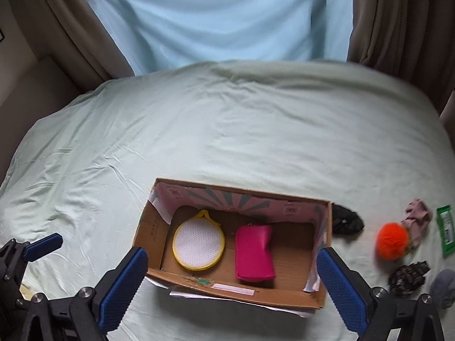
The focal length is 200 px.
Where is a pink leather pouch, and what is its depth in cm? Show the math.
Location: (254, 266)
Opposite edges: (235, 254), (270, 252)
Size in pixels = √((270 − 235)² + (254 − 252)²) = 35 px
Actual size ≈ 6.0 cm
Depth = focal length × actual size / size in pixels = 200 × 6.0 / 35 = 34.3 cm
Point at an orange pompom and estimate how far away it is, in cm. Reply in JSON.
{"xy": [392, 236], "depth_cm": 26.9}
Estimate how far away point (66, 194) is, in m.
0.549
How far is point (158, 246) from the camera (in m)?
0.371
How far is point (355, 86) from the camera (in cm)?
48.4
